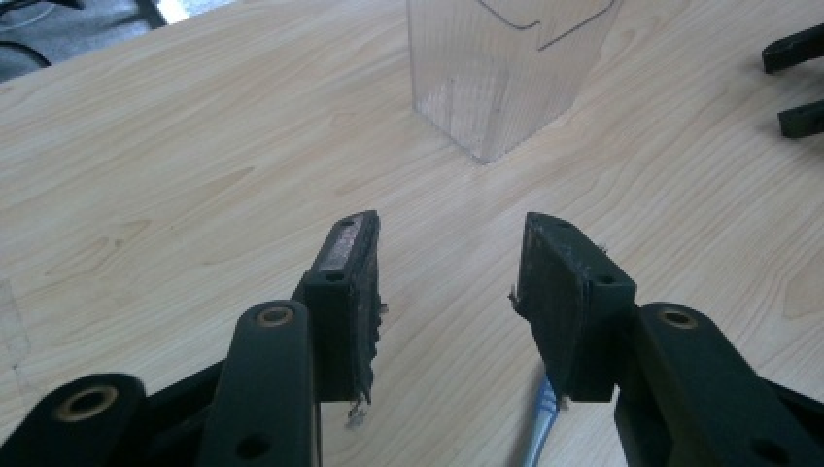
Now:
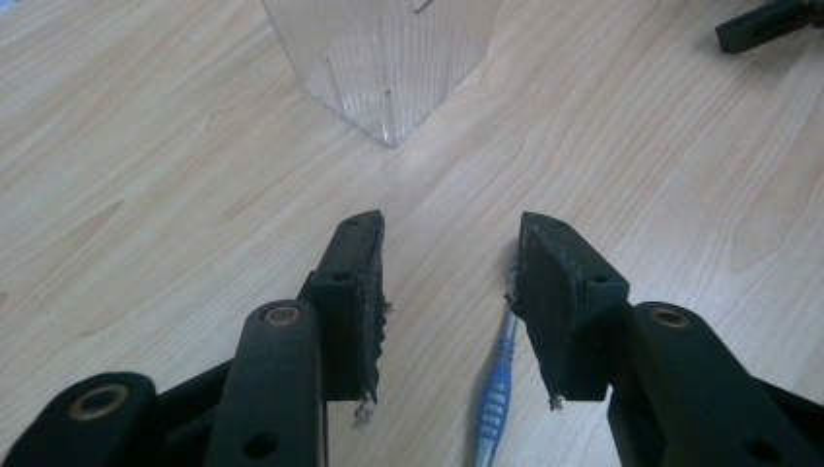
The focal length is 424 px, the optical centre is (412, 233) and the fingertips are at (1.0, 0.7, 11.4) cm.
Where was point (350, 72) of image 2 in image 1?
[469, 93]
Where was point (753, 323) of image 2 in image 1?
[804, 366]
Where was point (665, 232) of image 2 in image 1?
[722, 273]
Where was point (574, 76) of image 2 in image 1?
[647, 135]
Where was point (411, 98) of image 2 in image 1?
[511, 123]
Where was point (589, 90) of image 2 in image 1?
[660, 147]
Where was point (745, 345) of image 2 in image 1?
[795, 384]
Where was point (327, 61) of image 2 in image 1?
[452, 82]
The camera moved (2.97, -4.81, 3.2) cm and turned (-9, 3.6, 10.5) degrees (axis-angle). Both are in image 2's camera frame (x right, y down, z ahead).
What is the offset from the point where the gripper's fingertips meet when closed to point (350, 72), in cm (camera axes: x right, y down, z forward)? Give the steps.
Match in image 1: (469, 93)
Lens distortion: small
With the camera's turn undone = (469, 93) rotated by (9, -3.6, -10.5) degrees = (411, 9)
Parallax in y = 9 − 72 = -63 px
Pixels from centre = 9 − 233 = -224 px
Depth = (focal length × move down − pixels from centre × move ahead) ÷ parallax = (424 × (-4.81) − (-224) × 3.2) ÷ (-63) = (-2039.44 − (-716.8)) ÷ (-63) = -1322.64 ÷ (-63) = 21.0 cm
Right of the camera = (x − centre x) × depth ÷ focal length = (350 − 412) × 21.0 ÷ 424 = -3.1 cm
Down from the camera = (y − centre y) × depth ÷ focal length = (72 − 233) × 21.0 ÷ 424 = -8.0 cm
Offset = (right, down, depth) − fingertips = (-3.1, -8.0, 21.0) − (1.0, 0.7, 11.4) = (-4.1, -8.7, 9.6) cm
If I closed now, would that point be between the fingertips? no
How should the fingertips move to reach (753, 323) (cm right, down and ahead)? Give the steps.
Match in image 1: (804, 366)
Lens distortion: small
With the camera's turn undone = (804, 366) rotated by (9, -3.6, -10.5) degrees = (760, 226)
Parallax in y = 226 − 323 = -97 px
Pixels from centre = 226 − 233 = -7 px
Depth = (focal length × move down − pixels from centre × move ahead) ÷ parallax = (424 × (-4.81) − (-7) × 3.2) ÷ (-97) = (-2039.44 − (-22.4)) ÷ (-97) = -2017.04 ÷ (-97) = 20.8 cm
Right of the camera ≈ 17.0 cm
Down from the camera ≈ 4.5 cm
Offset = (right, down, depth) − fingertips = (17.0, 4.5, 20.8) − (1.0, 0.7, 11.4) = (16.0, 3.8, 9.4) cm
If I closed now, would that point be between the fingertips? no
